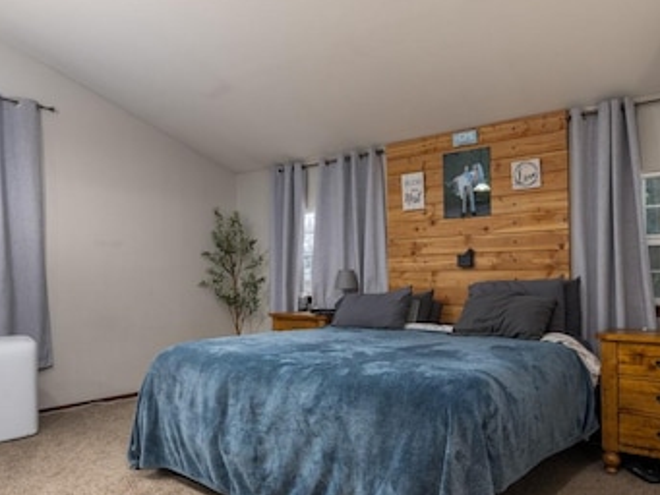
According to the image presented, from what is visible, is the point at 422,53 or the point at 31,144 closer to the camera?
the point at 422,53

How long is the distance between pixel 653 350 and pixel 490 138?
6.42 ft

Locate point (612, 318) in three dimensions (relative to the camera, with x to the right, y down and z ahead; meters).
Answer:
(1.75, 0.44, 3.31)

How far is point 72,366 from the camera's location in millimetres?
4594

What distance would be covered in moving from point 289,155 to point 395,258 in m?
1.49

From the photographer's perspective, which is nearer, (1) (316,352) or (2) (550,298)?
(1) (316,352)

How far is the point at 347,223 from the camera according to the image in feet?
16.0

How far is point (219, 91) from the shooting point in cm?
441

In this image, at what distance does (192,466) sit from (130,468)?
571 mm

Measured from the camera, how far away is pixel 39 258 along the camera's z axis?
14.3ft

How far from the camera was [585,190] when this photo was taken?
3.54m

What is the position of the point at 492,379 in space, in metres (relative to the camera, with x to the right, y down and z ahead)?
(0.60, 0.49, 1.95)

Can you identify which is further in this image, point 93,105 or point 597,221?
point 93,105

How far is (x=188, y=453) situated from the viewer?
8.56 ft

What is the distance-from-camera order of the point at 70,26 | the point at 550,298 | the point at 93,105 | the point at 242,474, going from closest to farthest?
the point at 242,474 < the point at 550,298 < the point at 70,26 < the point at 93,105

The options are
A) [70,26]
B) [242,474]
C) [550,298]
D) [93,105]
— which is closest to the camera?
[242,474]

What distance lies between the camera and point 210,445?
2465mm

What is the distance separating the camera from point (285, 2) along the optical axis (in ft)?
10.8

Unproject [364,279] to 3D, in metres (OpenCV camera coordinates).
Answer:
(0.30, 0.28, 4.69)

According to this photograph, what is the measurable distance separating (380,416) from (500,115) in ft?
8.92

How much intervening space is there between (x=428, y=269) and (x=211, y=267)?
241cm

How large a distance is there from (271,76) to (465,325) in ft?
7.26

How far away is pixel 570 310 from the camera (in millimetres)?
3384
